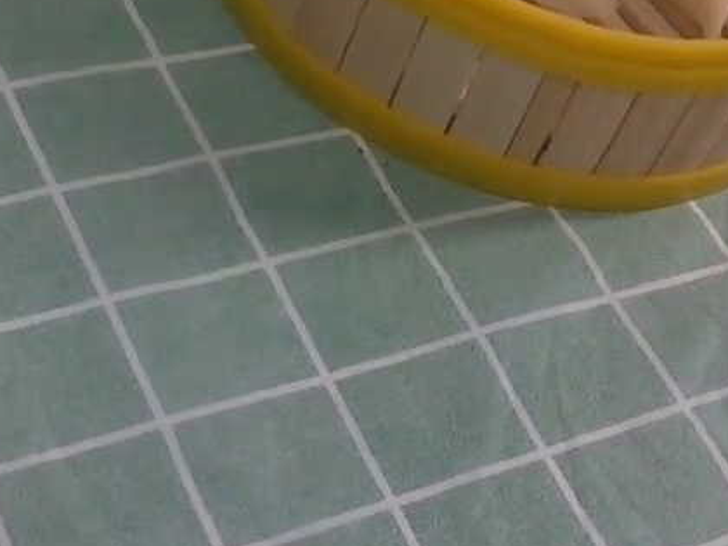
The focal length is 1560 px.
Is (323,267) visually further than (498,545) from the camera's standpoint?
Yes

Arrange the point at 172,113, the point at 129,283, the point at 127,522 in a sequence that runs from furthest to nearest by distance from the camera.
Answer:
the point at 172,113
the point at 129,283
the point at 127,522

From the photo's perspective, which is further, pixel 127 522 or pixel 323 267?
pixel 323 267

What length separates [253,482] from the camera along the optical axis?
15.43 inches

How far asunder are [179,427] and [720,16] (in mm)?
222

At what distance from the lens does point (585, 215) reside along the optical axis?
1.579 ft

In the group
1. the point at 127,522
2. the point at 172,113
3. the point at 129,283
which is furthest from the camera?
the point at 172,113

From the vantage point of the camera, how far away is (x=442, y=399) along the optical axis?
0.423m

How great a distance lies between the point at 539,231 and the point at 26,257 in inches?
6.07

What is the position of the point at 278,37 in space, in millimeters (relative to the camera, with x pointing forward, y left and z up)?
(476, 26, 72)

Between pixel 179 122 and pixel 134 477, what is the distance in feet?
0.398

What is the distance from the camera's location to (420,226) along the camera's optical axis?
0.460 meters

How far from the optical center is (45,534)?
0.368 metres

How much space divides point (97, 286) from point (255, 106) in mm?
86

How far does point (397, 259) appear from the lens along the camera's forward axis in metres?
0.450

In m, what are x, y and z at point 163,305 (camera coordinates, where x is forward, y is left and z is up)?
(0.418, 0.054, -0.009)

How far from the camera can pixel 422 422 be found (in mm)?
417

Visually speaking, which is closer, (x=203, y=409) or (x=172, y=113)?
(x=203, y=409)

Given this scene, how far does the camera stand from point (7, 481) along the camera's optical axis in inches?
14.72

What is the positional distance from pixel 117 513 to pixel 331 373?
74mm

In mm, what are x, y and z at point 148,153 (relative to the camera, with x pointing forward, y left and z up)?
(448, 62, 34)

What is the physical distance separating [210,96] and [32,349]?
0.358 ft

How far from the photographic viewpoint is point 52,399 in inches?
15.38
